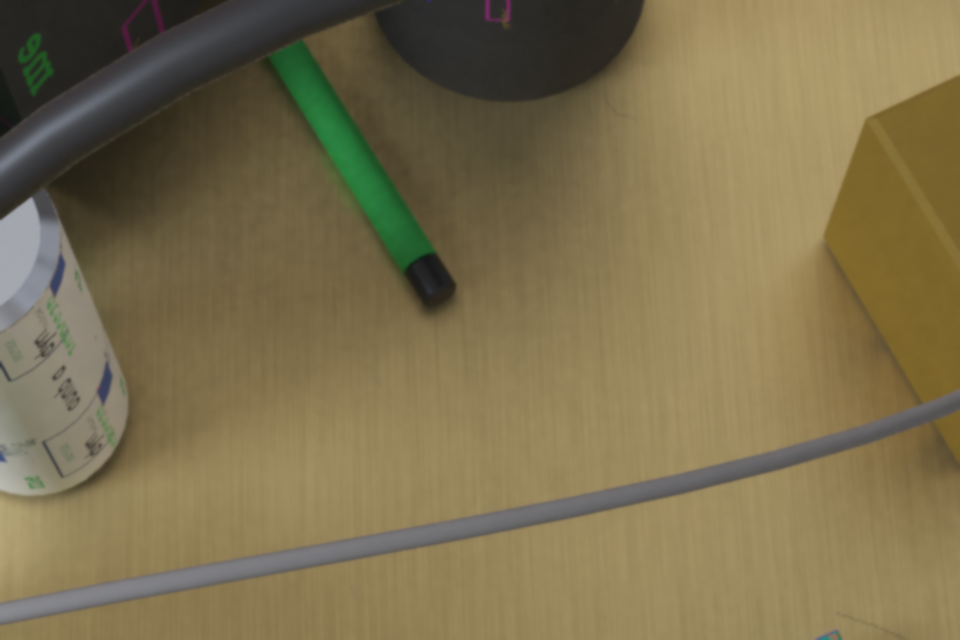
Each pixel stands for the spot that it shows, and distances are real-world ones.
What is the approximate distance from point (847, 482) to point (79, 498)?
0.733ft

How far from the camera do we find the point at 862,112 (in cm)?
73.8

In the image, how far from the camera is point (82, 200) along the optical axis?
0.727 m

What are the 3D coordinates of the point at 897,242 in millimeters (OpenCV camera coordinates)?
(116, -22, 663)

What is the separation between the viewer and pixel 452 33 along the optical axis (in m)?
0.704

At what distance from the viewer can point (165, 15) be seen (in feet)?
2.395

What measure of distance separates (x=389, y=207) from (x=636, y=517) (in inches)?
4.64

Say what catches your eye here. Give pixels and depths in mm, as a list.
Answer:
- marker [364,174]: 717 mm

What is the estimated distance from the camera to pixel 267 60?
29.27 inches

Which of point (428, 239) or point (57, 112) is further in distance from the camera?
point (428, 239)

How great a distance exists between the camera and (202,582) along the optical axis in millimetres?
443

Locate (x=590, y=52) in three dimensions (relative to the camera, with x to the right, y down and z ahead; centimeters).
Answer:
(3.3, -8.1, 72.4)

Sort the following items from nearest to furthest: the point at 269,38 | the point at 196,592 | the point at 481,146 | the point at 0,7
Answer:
the point at 269,38 → the point at 0,7 → the point at 196,592 → the point at 481,146

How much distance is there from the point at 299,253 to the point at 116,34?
85 mm

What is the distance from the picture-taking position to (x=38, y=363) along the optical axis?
1.977ft

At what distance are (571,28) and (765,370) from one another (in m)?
0.116

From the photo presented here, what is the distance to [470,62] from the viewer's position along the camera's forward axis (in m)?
0.717

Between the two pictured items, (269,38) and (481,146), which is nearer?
(269,38)
